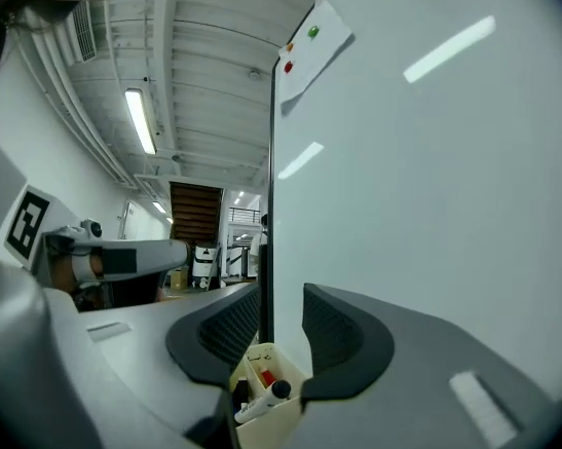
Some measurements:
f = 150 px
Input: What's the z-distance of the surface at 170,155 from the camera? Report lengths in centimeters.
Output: approximately 186.8 cm
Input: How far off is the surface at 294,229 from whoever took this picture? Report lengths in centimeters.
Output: approximately 18.9 cm
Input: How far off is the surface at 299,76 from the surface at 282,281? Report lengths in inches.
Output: approximately 12.0 in
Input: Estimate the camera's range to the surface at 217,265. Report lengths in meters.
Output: approximately 2.652 m
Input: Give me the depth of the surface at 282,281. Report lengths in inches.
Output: approximately 8.3 in
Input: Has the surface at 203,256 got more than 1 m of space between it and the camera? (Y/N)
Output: Y
